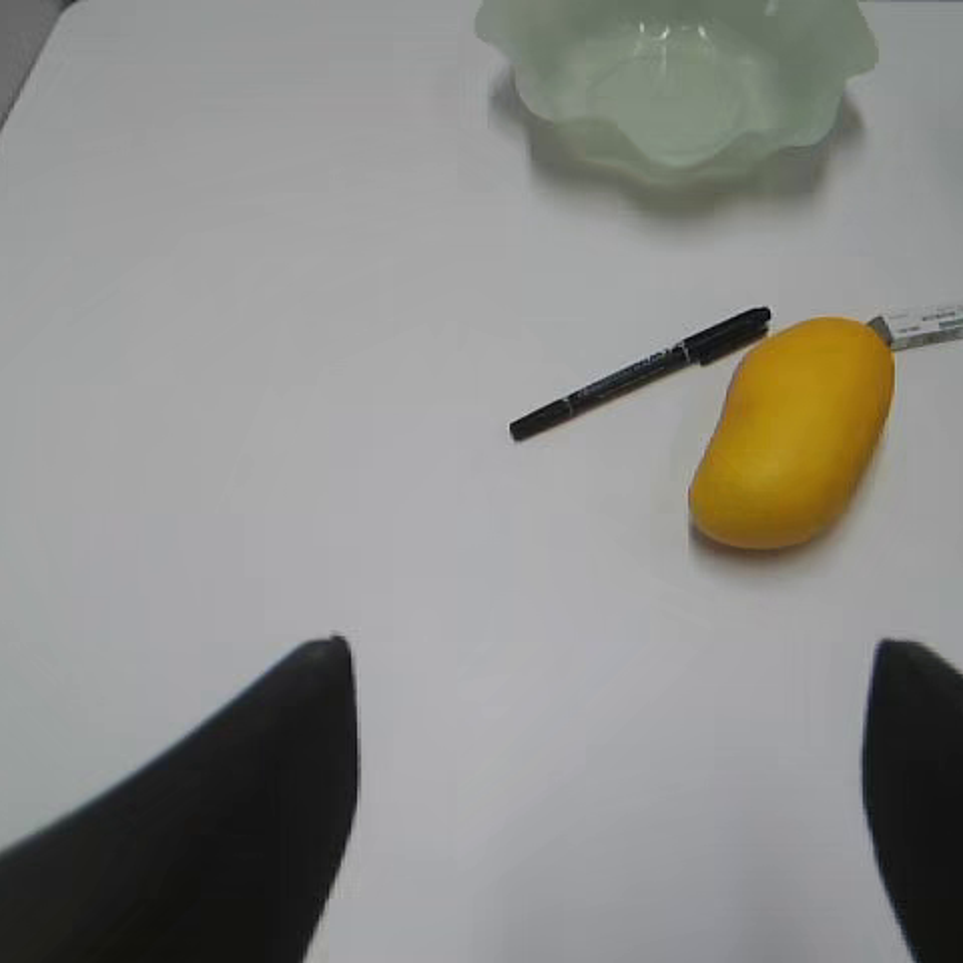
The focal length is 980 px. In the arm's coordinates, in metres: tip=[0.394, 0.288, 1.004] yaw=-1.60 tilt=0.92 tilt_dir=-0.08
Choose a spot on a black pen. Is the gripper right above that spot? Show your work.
Black pen: pixel (709, 346)
Spot straight below the gripper: (546, 926)
Gap right in the image ≈ 0.068 m
Gap up in the image ≈ 0.240 m
Image right, in the arm's axes = (cos(yaw), sin(yaw)) = (cos(-1.60), sin(-1.60)) = (-0.029, -1.000)
Image up, in the arm's axes = (-sin(yaw), cos(yaw)) = (1.000, -0.029)
Move = gap right × image right + gap up × image up = 0.068 × (-0.029, -1.000) + 0.240 × (1.000, -0.029) = (0.238, -0.075) m
Target = tip + move = (0.394, 0.288) + (0.238, -0.075) = (0.632, 0.213) m
Distance to move = √(0.238² + (-0.075)²) = 0.250 m
Lined up (within 0.02 m)? 0.250 ≥ 0.02, so no
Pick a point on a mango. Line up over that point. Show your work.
Mango: pixel (811, 392)
Spot straight below the gripper: (546, 926)
Gap right in the image ≈ 0.094 m
Gap up in the image ≈ 0.179 m
Image right, in the arm's axes = (cos(yaw), sin(yaw)) = (cos(-1.60), sin(-1.60)) = (-0.029, -1.000)
Image up, in the arm's axes = (-sin(yaw), cos(yaw)) = (1.000, -0.029)
Move = gap right × image right + gap up × image up = 0.094 × (-0.029, -1.000) + 0.179 × (1.000, -0.029) = (0.176, -0.099) m
Target = tip + move = (0.394, 0.288) + (0.176, -0.099) = (0.570, 0.189) m
Distance to move = √(0.176² + (-0.099)²) = 0.202 m
Lined up before moving (within 0.02 m)? 0.202 ≥ 0.02, so no
